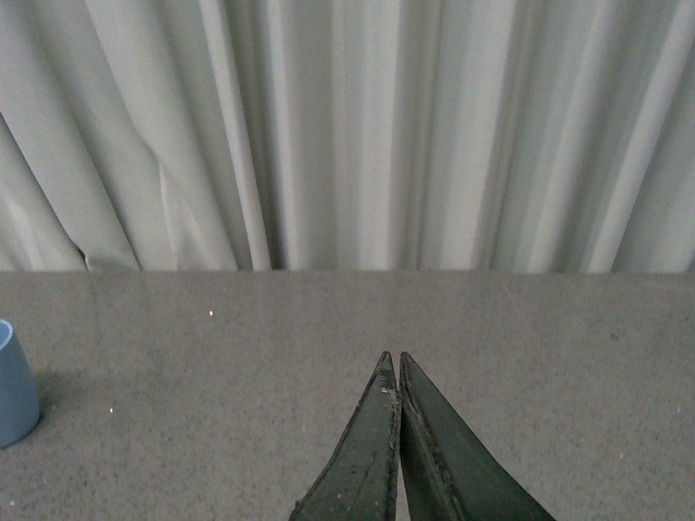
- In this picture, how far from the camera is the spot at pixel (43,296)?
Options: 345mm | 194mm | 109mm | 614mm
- 614mm
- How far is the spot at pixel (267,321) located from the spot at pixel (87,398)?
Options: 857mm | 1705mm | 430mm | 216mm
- 216mm
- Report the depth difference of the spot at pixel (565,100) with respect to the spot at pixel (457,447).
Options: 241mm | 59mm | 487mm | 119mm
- 487mm
